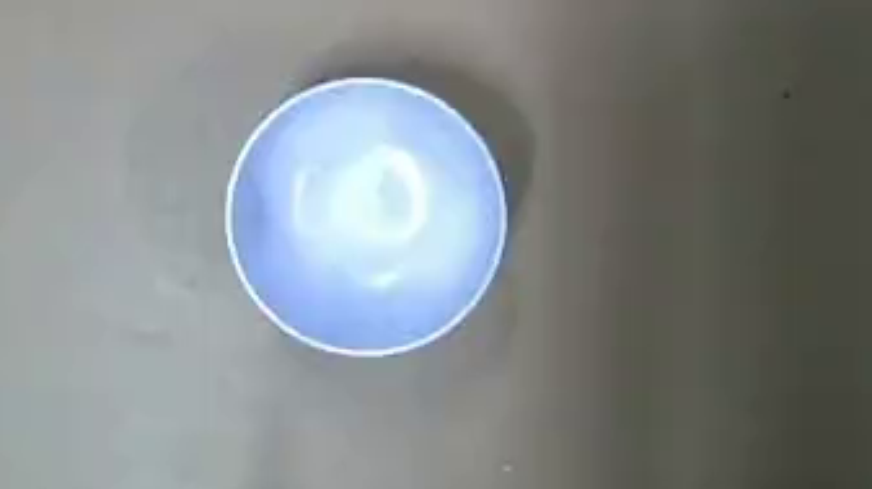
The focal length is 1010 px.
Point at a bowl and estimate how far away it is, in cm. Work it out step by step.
Location: (368, 205)
Edge pixels: (226, 217), (505, 217)
Apparent size = 505 − 226 = 279 px
Real size ≈ 14.0 cm
Distance from the camera = focal length × real size ÷ apparent size = 1010 × 14.0 ÷ 279 = 50.7 cm
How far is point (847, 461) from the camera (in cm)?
56.3
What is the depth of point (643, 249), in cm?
54.9
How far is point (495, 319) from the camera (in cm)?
55.2
